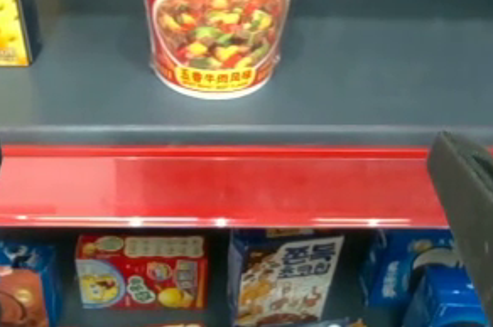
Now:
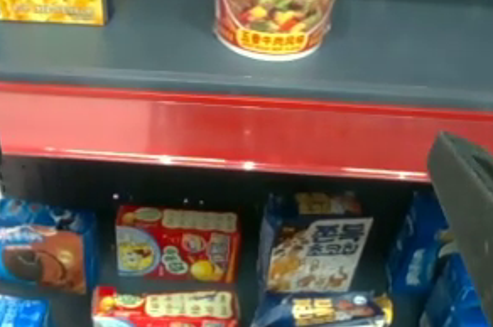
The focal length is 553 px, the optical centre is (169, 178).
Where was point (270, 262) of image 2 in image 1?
[240, 288]
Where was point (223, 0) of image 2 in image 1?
[157, 36]
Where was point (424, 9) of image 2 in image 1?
[382, 25]
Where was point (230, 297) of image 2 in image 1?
out of view
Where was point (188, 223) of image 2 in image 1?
[152, 250]
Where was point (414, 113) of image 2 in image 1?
[377, 153]
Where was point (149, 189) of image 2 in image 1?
hidden
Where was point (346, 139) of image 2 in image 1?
[304, 186]
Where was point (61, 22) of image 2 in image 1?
out of view
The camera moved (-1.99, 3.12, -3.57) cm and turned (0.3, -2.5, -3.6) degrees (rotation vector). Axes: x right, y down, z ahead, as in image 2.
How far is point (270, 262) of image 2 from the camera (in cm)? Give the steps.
Match in image 1: (240, 288)
Lens distortion: small
Without the rotation = (240, 288) rotated by (-0.3, 2.5, 3.6) degrees = (258, 297)
Shift in y = 297 - 262 = 35 px
Pixels from centre = 297 - 178 = 119 px
Depth = (focal length * move down - pixels from centre * move ahead) / shift = (553 * 3.12 - 119 * (-3.57)) / 35 = (1725.36 - (-424.83)) / 35 = 2150.19 / 35 = 61.4 cm
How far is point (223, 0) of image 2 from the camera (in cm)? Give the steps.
Match in image 1: (157, 36)
Lens distortion: small
Without the rotation = (157, 36) rotated by (-0.3, 2.5, 3.6) degrees = (190, 39)
Shift in y = 39 - 0 = 39 px
Pixels from centre = 39 - 178 = -139 px
Depth = (focal length * move down - pixels from centre * move ahead) / shift = (553 * 3.12 - (-139) * (-3.57)) / 39 = (1725.36 - 496.23) / 39 = 1229.13 / 39 = 31.5 cm
